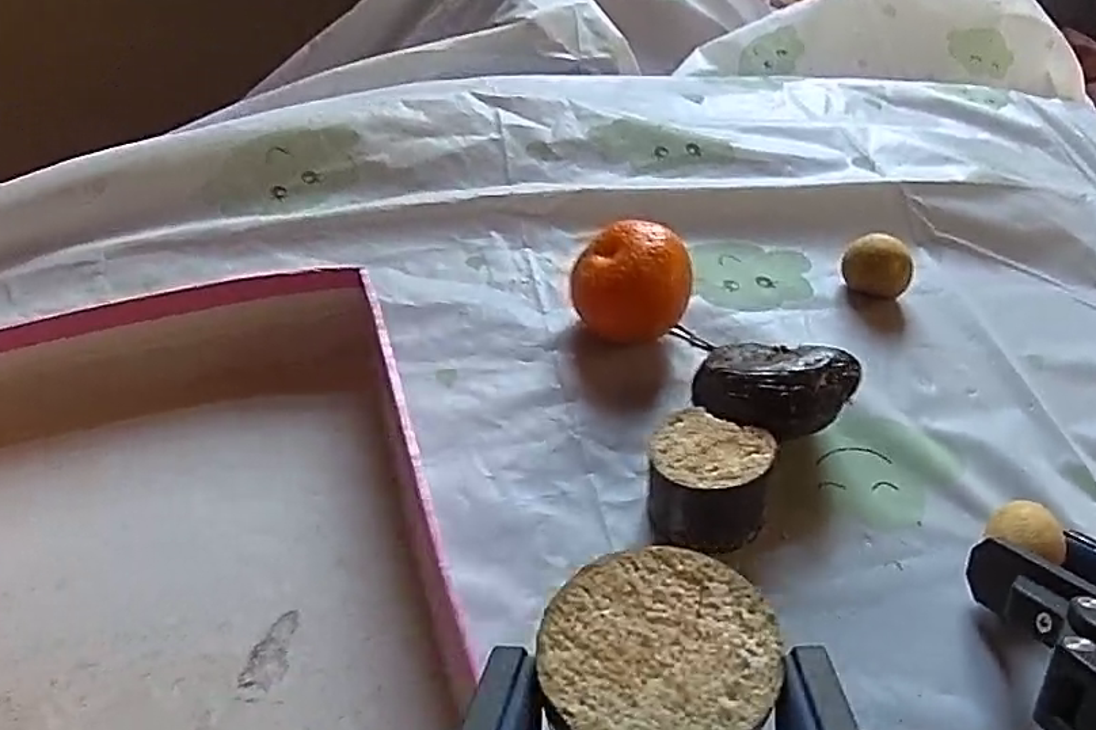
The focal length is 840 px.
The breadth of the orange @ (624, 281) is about 39 millimetres.
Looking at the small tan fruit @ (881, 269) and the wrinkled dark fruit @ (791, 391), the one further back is the small tan fruit.
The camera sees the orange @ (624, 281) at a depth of 256 millimetres.
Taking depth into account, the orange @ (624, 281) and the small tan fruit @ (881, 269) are 105 millimetres apart.
